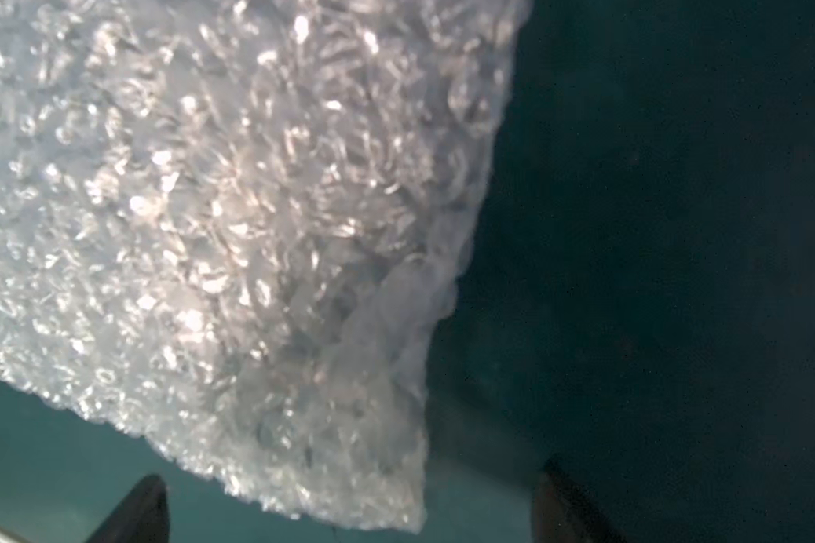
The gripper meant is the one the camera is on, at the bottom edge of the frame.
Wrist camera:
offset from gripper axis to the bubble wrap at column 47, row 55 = Left 4.7 cm; up 7.3 cm.
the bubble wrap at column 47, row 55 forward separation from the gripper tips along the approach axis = 2.4 cm.
